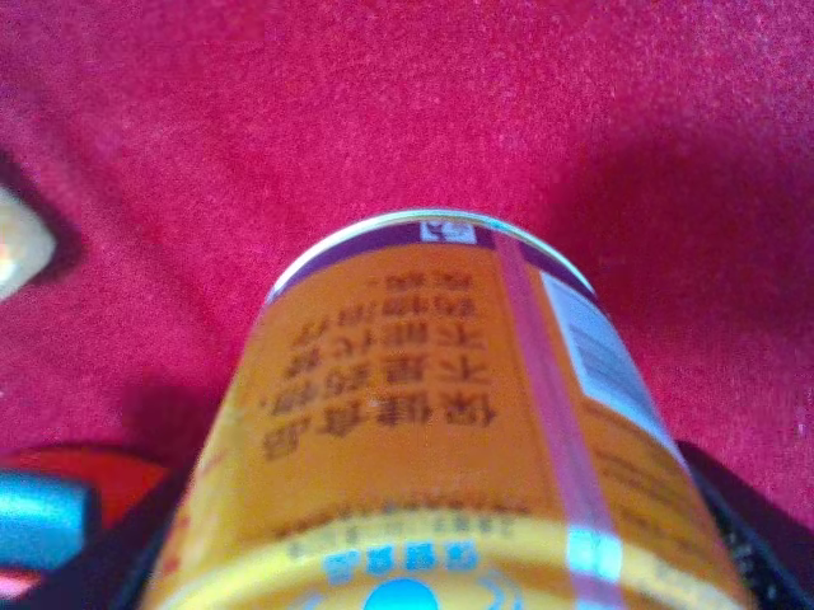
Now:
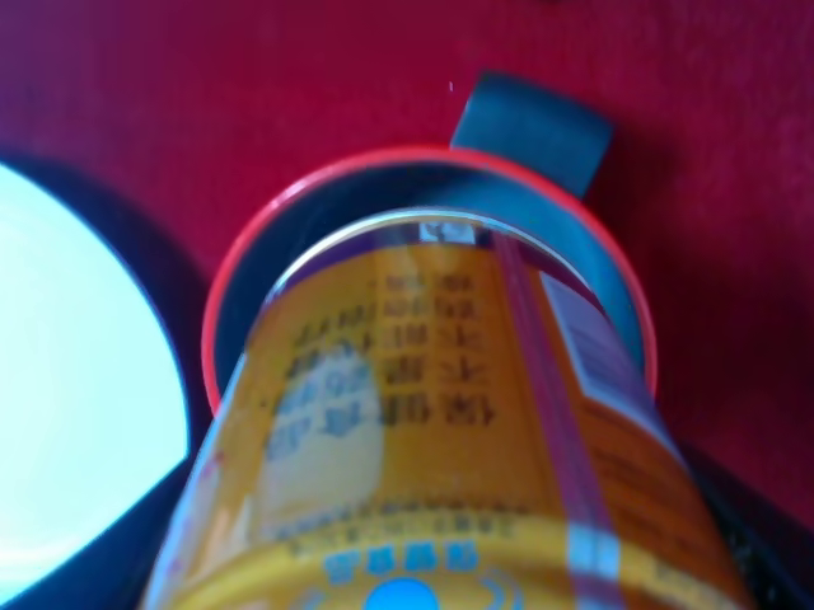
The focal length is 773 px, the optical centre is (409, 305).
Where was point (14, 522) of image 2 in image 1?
out of view
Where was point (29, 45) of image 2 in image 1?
out of view
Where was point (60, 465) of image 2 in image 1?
out of view
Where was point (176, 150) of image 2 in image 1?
out of view
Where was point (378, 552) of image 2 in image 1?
moved
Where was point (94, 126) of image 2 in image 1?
out of view
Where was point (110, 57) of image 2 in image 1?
out of view
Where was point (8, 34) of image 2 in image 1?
out of view
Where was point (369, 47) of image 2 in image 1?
out of view
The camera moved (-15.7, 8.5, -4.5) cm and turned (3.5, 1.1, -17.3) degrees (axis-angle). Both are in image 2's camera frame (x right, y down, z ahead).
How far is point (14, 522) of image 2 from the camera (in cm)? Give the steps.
Match in image 1: out of view, so can't triangulate
Depth by eye: about 36.4 cm
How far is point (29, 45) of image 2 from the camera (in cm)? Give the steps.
Match in image 1: out of view, so can't triangulate
Depth by eye: about 30.4 cm
